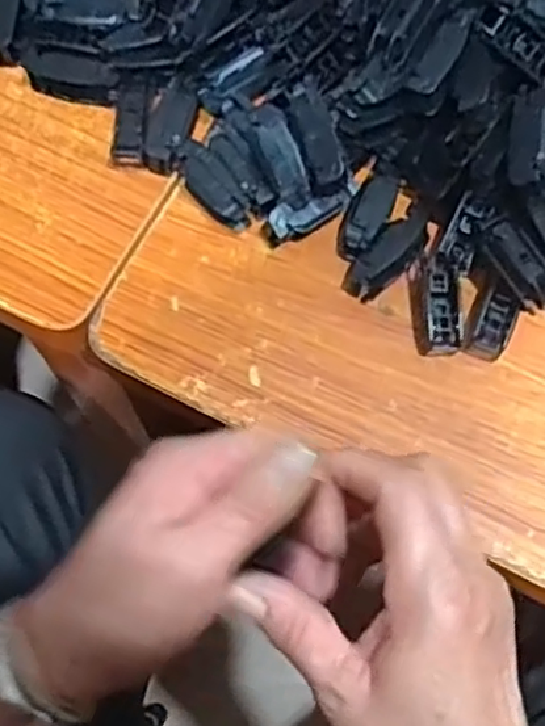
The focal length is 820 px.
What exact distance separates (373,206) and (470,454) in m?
0.128

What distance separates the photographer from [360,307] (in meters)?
0.399

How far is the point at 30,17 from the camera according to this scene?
44.2cm

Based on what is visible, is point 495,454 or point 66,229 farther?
point 66,229

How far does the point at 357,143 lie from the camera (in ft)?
1.312

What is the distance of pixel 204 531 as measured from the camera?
272mm

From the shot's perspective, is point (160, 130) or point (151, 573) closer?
point (151, 573)

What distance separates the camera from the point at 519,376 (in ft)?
1.273

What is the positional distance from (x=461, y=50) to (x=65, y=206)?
20.0 cm

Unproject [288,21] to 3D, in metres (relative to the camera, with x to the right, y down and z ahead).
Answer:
(0.008, -0.158, 0.407)

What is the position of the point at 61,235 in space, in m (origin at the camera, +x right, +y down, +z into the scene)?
(-0.103, -0.060, 0.410)

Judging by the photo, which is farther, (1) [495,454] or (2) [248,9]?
(2) [248,9]

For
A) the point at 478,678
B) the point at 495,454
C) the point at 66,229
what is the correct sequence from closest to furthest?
the point at 478,678 → the point at 495,454 → the point at 66,229

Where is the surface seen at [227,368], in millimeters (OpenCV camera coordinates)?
(-21, 4, 387)

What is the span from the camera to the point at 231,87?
0.421 meters

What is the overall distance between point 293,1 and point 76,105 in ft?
0.399

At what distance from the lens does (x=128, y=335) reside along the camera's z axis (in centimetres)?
39.1

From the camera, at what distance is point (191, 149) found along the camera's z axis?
1.343 feet

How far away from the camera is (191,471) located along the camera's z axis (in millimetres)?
287

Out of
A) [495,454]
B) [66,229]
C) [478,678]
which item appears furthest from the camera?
[66,229]

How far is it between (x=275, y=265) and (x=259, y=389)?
64 mm

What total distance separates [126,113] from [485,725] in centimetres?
32.2

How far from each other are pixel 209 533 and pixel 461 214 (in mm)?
211
